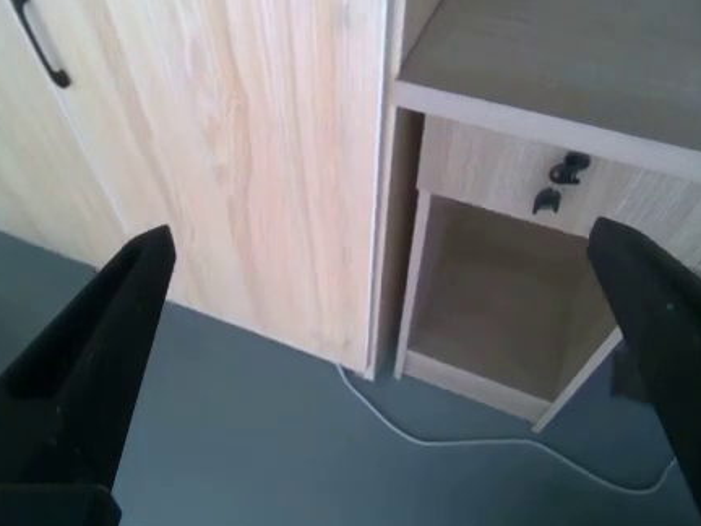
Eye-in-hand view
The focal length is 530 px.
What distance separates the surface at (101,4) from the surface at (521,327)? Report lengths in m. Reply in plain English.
The straight-line distance between the surface at (101,4) and the surface at (521,327) is 0.804 m.
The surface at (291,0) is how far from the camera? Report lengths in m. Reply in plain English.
The surface at (291,0) appears at a camera distance of 0.456 m.
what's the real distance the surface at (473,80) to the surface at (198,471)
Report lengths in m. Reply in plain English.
The segment joining the surface at (473,80) and the surface at (198,471) has a length of 0.787 m.
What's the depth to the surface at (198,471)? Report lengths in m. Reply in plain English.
The z-distance from the camera to the surface at (198,471) is 0.940 m.
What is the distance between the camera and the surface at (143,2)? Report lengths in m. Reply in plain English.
The depth of the surface at (143,2) is 0.511 m.
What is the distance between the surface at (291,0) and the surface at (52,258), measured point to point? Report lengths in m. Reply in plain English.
The distance of the surface at (291,0) from the surface at (52,258) is about 0.953 m.
